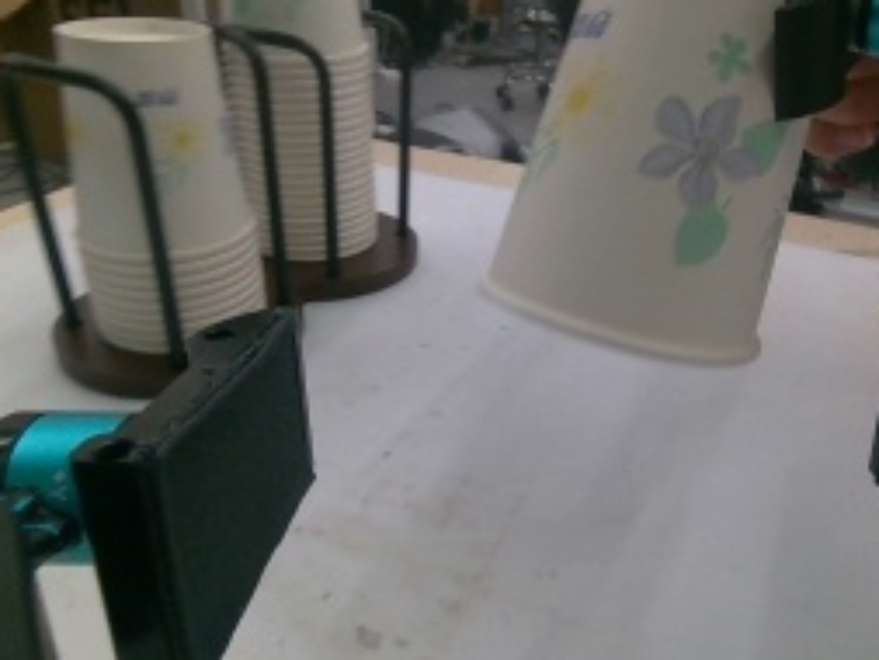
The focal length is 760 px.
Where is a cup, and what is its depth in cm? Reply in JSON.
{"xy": [634, 255], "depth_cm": 15.0}
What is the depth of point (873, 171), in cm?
25.9
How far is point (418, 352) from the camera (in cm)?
35.5
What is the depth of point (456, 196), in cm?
54.1
